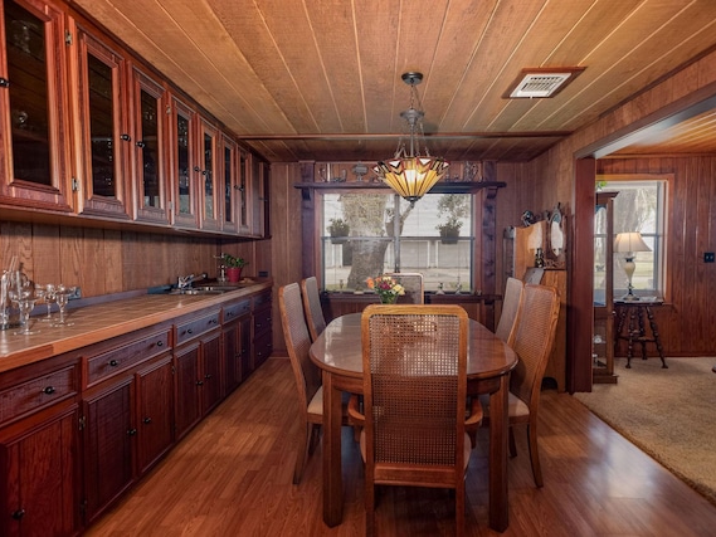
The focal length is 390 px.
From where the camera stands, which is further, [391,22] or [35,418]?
[391,22]

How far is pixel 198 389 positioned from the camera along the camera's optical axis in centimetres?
285

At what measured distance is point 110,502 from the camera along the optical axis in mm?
1923

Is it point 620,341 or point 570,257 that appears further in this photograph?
point 620,341

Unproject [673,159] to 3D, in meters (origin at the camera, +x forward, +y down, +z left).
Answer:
(4.49, -1.27, -3.68)

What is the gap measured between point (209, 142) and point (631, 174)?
4589 mm

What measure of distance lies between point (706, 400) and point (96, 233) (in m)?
4.95

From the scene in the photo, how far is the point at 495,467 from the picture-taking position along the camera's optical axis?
70.4 inches

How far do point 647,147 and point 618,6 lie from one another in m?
3.09

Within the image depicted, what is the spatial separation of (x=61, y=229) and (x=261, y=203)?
241 centimetres

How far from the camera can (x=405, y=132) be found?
3601 mm

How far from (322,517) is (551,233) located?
317 cm

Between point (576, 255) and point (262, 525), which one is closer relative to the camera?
point (262, 525)

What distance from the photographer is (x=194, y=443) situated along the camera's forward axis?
268 centimetres

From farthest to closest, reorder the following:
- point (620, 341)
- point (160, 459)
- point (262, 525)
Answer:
1. point (620, 341)
2. point (160, 459)
3. point (262, 525)

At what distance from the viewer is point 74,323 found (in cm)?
192

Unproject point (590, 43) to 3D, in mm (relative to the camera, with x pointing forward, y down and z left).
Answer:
(2062, -1198, -1239)

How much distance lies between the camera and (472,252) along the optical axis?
16.1 ft

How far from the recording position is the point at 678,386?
3.62 meters

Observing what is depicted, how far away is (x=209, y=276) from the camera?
4.42 meters

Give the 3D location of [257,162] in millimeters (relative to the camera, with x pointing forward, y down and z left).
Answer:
(4506, -1206, 1145)

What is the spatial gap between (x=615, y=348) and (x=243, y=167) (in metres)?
4.75

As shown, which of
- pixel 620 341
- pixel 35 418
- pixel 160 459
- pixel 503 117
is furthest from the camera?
pixel 620 341
